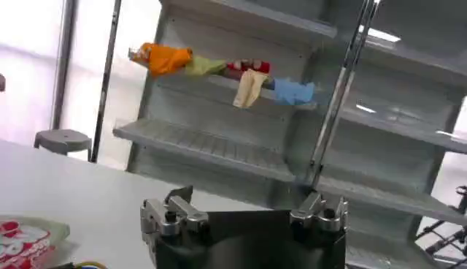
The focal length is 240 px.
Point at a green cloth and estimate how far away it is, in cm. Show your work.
Pixel: (203, 66)
Edges: (186, 64), (223, 69)
Apparent size = sqrt((223 - 186)^2 + (69 - 64)^2) = 37 px
Real size: about 16.5 cm
Distance = focal length * real size / apparent size = 240 * 16.5 / 37 = 107.0 cm
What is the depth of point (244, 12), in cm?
106.8
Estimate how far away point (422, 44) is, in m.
1.267
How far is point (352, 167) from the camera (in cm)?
149.3
